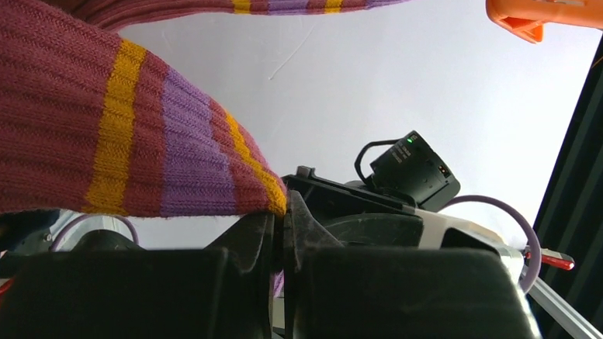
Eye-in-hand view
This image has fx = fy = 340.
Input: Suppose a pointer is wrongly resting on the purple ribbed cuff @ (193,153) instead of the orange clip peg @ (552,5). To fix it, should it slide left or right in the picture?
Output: right
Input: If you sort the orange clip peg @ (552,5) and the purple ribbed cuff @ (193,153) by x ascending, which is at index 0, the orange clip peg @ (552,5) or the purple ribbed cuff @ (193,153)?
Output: the purple ribbed cuff
